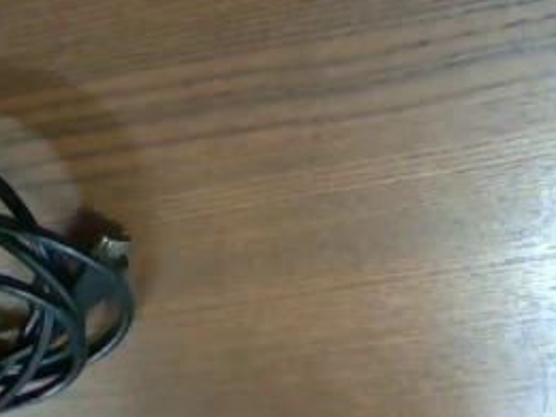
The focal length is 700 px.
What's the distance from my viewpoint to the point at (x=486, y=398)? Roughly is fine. 31 cm
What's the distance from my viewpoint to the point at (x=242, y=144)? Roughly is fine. 24 cm
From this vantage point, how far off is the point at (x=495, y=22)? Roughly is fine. 22 cm
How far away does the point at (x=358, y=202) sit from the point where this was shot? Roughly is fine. 26 cm
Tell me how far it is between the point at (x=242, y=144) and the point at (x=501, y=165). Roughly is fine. 9 cm
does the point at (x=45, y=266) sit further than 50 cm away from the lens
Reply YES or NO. NO
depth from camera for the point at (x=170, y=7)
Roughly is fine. 22 cm
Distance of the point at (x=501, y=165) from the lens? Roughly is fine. 25 cm
